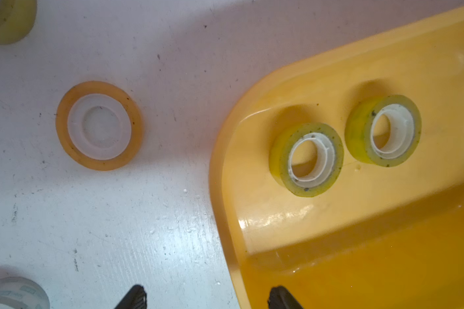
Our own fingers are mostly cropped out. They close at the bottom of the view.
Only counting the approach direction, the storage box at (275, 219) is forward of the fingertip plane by 8 centimeters.
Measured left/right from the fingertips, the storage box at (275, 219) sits 6 centimeters to the right.
